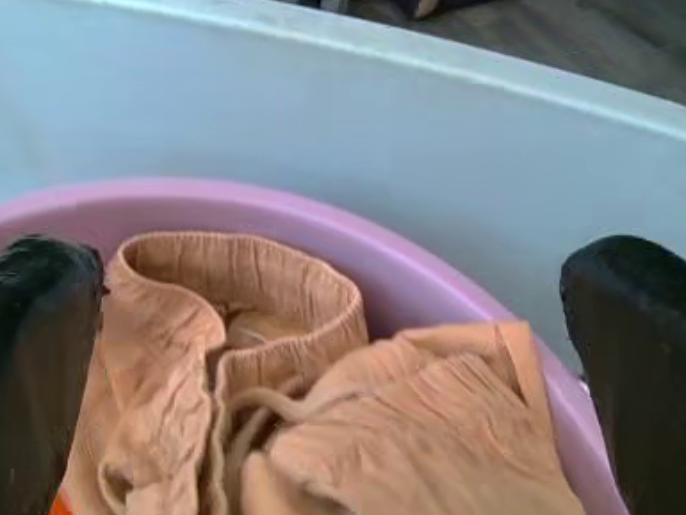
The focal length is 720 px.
Q1. The point at column 300, row 25 further away than the beige garment at column 294, row 407?
A1. Yes

Q2. Tell me the distance from the viewpoint to the point at column 173, row 506.
A2. 21.7 centimetres

Q3. Roughly how far is the point at column 38, row 212 from the beige garment at column 294, row 407 in the actual scene?
A3. 12.4 centimetres

Q4. I need the depth offset of the point at column 553, row 228 relative to the point at column 362, row 387, please.
A4. 10.3 centimetres

Q5. Give the depth of the point at column 469, row 380 relative to the camera.
A5. 24.4 centimetres

